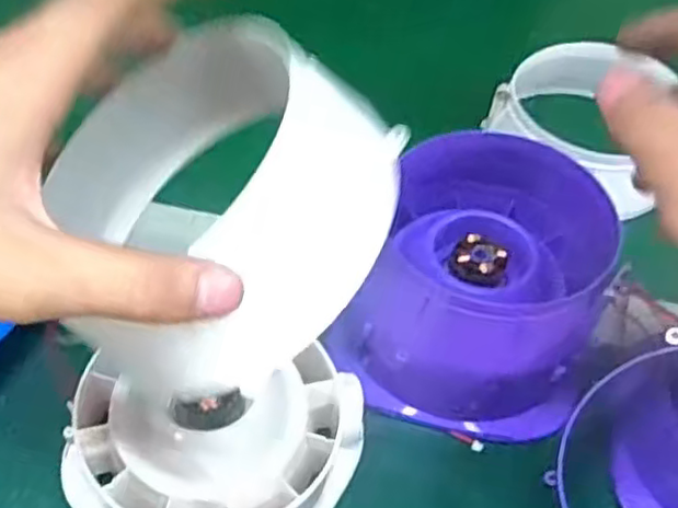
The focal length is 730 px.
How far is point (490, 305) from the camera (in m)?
0.34
